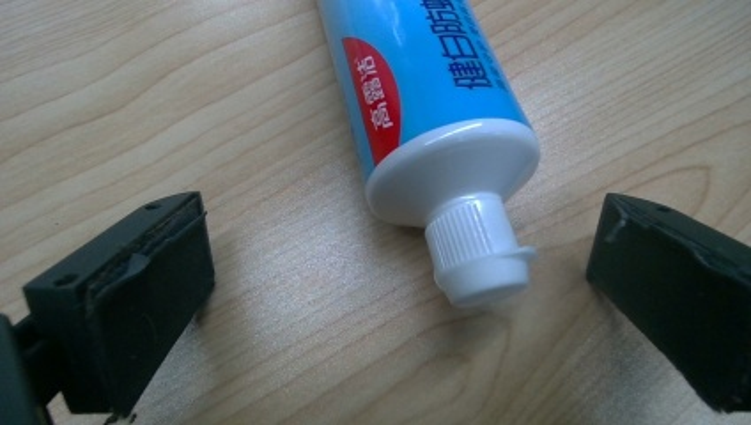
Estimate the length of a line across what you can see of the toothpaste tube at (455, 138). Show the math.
Real size: about 3.3 cm
Edge pixels: (361, 162), (526, 121)
Size in the image = sqrt((526 - 361)^2 + (162 - 121)^2) = 170 px
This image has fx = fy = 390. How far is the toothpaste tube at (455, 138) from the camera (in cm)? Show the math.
Depth = focal length * real size / size in the image = 390 * 3.3 / 170 = 7.6 cm
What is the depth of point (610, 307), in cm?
9.4
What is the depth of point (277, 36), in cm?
12.6
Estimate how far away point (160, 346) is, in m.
0.07
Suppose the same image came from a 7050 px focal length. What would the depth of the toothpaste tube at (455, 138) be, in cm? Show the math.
Depth = focal length * real size / size in the image = 7050 * 3.3 / 170 = 136.9 cm
